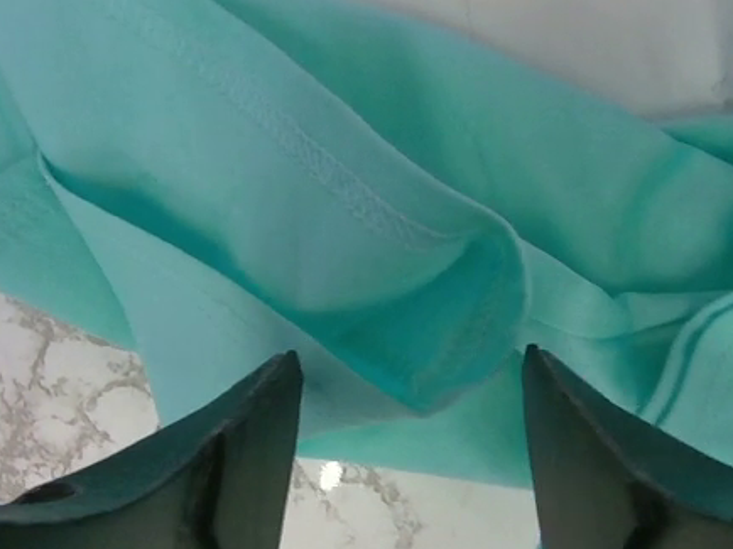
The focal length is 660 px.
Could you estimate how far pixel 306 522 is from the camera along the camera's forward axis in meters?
0.235

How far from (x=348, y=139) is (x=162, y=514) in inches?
4.15

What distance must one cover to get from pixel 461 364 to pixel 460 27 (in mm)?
101

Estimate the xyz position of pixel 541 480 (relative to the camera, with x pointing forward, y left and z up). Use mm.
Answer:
(124, -34, -40)

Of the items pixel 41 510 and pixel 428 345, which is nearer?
pixel 41 510

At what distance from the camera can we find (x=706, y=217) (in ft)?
0.596

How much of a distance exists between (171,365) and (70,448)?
0.081 metres

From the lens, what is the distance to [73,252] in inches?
7.27

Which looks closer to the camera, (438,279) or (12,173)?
(438,279)

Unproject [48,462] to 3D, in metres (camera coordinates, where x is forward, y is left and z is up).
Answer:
(0.232, 0.109, -0.064)

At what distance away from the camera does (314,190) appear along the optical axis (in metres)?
0.162

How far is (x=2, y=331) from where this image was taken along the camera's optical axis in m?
0.221

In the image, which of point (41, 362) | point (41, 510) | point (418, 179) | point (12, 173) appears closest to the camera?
point (41, 510)

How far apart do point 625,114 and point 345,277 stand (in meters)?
0.087

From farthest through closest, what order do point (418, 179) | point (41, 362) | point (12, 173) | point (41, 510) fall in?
point (41, 362)
point (12, 173)
point (418, 179)
point (41, 510)

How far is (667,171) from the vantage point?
7.00 inches

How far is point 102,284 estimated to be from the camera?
0.617ft

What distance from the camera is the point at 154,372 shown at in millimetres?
180

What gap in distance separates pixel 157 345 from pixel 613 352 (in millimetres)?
122

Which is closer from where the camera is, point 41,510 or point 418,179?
point 41,510

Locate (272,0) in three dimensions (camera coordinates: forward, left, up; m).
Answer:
(0.176, 0.024, 0.072)

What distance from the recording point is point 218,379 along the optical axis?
0.173 metres

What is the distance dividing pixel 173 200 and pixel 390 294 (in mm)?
61
